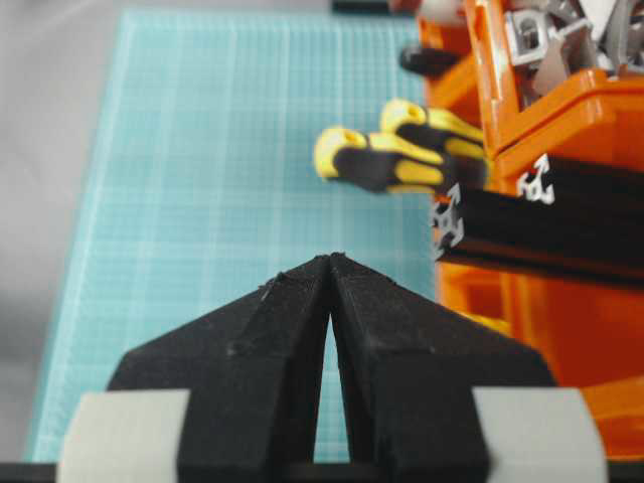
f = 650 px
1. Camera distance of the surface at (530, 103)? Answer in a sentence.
From the viewpoint of this photo, the surface at (530, 103) is 270 millimeters away.
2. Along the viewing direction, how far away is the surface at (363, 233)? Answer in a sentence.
In this image, the depth of the surface at (363, 233) is roughly 500 millimeters.
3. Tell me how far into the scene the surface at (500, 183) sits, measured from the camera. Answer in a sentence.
The surface at (500, 183) has a depth from the camera of 250 millimeters.
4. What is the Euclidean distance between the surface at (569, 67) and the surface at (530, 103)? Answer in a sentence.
distance from the surface at (569, 67) to the surface at (530, 103) is roughly 20 millimeters
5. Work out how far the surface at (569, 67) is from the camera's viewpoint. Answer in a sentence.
The camera is separated from the surface at (569, 67) by 260 millimeters.
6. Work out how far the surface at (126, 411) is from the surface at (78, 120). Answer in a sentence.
distance from the surface at (126, 411) to the surface at (78, 120) is roughly 503 millimeters
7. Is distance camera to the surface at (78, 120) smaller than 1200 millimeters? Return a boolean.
true
